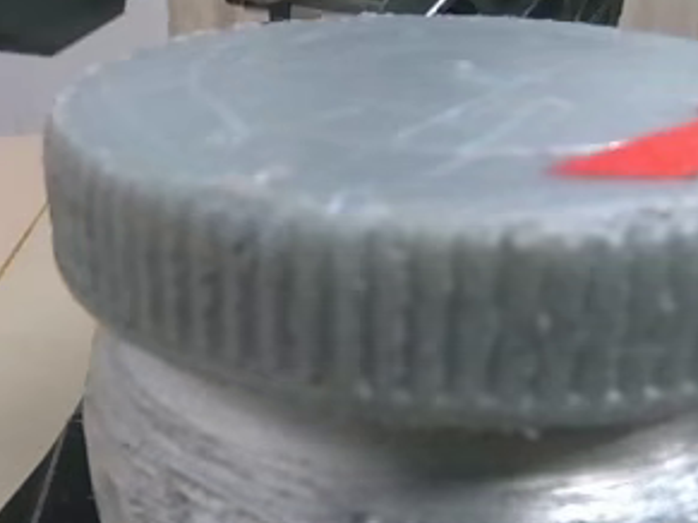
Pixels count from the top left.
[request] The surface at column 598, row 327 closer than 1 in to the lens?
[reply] No.
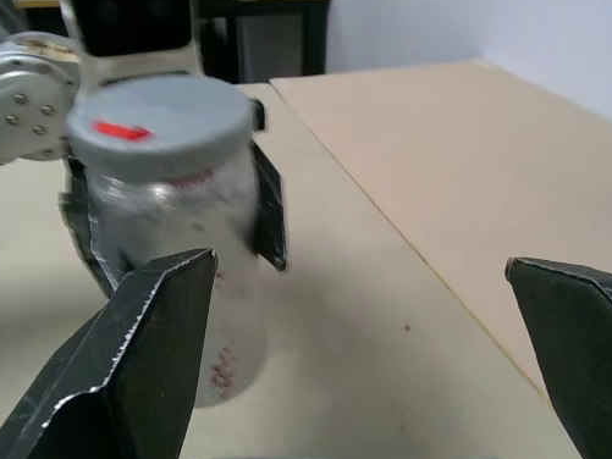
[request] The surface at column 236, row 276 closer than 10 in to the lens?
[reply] Yes.
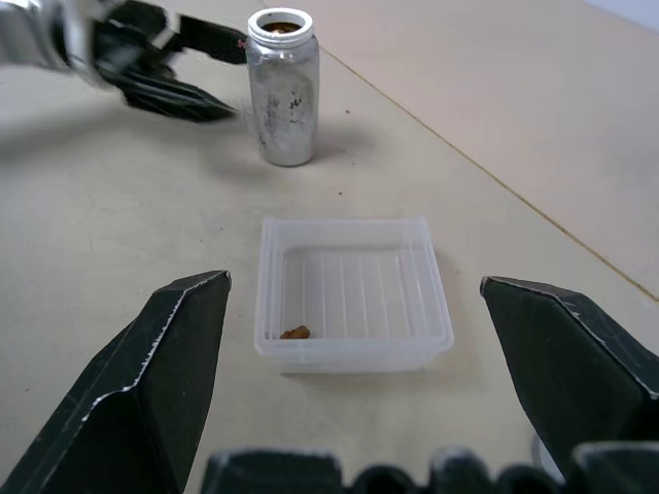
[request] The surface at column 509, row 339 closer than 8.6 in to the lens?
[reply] Yes.
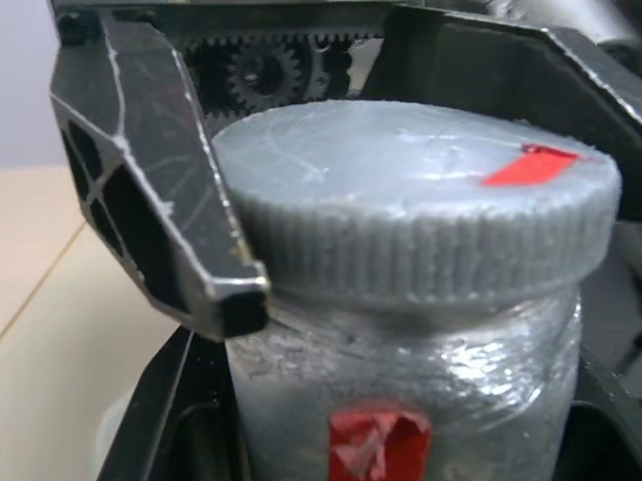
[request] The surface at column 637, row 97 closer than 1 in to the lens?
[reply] No.
